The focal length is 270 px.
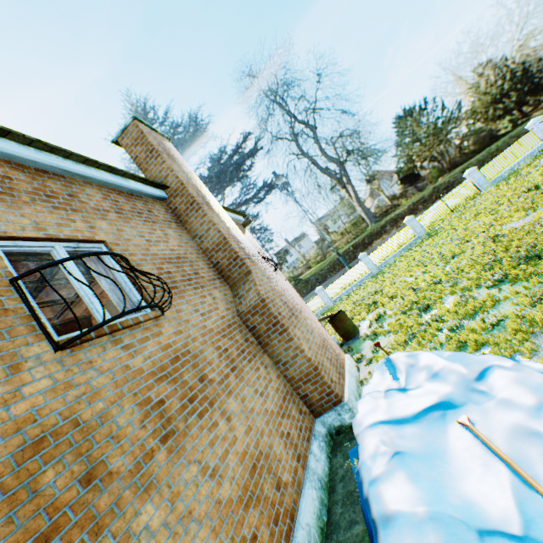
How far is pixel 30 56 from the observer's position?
2087 inches

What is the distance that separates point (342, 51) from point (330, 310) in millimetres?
60797

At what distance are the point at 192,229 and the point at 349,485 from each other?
7.34 m

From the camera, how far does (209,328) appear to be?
6004mm

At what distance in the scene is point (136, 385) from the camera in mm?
3754

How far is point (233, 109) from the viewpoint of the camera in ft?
226

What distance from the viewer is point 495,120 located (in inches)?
2099

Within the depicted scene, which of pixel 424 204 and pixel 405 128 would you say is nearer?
pixel 405 128

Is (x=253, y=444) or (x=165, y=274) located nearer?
(x=253, y=444)

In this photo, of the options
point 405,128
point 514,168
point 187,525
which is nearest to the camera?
point 187,525

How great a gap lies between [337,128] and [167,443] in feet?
254

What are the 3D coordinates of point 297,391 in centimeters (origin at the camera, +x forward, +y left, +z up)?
(708, -68, -313)

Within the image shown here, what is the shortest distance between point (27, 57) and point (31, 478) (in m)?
80.7

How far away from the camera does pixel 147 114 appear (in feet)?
219

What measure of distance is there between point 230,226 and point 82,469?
7504mm

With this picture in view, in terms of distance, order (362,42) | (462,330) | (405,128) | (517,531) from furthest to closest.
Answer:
(405,128) > (362,42) > (462,330) > (517,531)

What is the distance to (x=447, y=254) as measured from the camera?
14.0 metres

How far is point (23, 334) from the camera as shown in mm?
3109

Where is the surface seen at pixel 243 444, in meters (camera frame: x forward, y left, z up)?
(4.57, 0.46, -2.91)

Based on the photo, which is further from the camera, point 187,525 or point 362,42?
point 362,42

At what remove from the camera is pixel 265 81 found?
6475cm

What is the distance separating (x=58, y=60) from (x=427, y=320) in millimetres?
80336

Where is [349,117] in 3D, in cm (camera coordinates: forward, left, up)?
(6606, -1910, 3747)
